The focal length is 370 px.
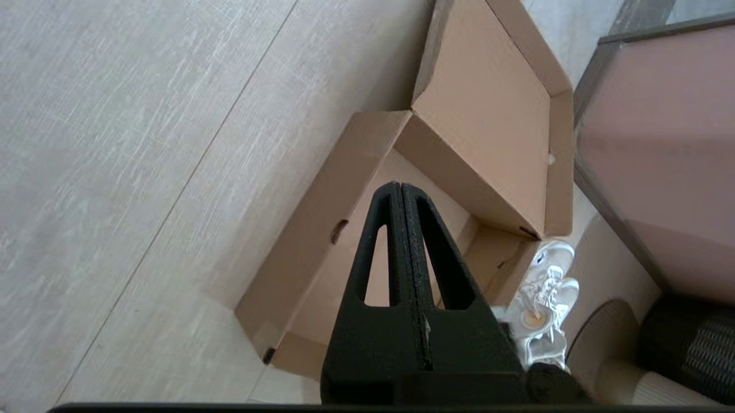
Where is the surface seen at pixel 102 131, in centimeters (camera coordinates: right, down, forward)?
(-24.4, -7.5, 34.4)

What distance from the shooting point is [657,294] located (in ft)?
3.391

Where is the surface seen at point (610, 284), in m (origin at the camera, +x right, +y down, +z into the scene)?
(0.585, 0.173, 0.882)

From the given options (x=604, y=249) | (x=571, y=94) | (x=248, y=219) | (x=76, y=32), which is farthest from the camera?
(x=604, y=249)

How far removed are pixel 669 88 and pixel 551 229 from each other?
29.5 centimetres

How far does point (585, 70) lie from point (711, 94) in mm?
211

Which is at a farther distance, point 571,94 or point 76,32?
point 571,94

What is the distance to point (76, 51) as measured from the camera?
321mm

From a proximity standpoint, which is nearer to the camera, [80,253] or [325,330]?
[80,253]

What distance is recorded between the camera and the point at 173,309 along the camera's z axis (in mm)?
414

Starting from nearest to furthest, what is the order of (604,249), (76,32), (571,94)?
(76,32) < (571,94) < (604,249)

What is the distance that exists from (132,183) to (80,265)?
93mm

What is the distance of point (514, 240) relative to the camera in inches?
22.41

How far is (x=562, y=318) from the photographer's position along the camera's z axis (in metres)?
0.710

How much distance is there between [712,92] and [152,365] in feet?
2.668

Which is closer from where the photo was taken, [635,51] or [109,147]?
[109,147]

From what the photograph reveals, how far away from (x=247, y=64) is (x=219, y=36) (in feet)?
0.119

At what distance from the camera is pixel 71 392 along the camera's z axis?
0.379 metres

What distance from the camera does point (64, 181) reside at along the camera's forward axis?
0.338m

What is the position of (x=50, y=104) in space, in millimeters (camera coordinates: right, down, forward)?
(-272, -93, 321)

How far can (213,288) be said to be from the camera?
1.419ft

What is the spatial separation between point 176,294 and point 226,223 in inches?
3.74

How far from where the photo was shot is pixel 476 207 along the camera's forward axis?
1.827 ft
